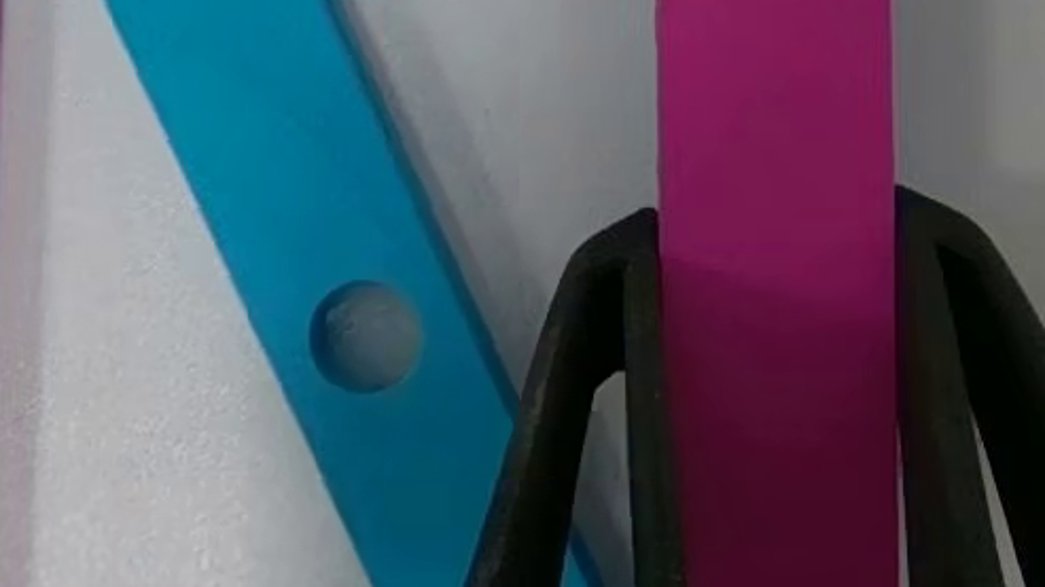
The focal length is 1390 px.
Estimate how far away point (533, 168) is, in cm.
13.0
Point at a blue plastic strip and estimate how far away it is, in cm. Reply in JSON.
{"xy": [310, 200], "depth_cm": 12.4}
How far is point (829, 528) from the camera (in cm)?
11.6
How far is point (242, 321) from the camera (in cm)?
13.1
